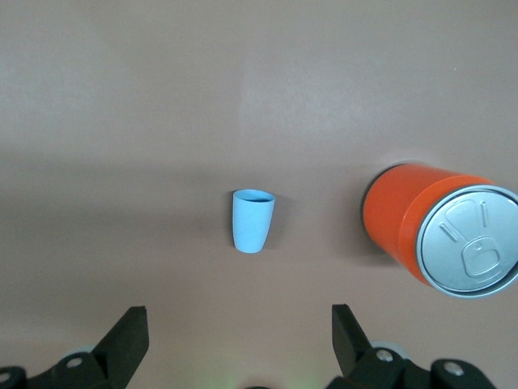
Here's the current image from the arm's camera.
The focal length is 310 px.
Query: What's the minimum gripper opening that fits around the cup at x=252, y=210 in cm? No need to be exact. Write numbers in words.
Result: seven centimetres
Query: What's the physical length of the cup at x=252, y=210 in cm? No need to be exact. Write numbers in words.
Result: twelve centimetres
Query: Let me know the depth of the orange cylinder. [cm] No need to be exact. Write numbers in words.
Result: forty-nine centimetres
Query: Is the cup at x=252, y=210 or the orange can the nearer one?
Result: the orange can
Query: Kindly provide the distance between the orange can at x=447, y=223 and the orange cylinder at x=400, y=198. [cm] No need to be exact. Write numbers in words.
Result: eight centimetres
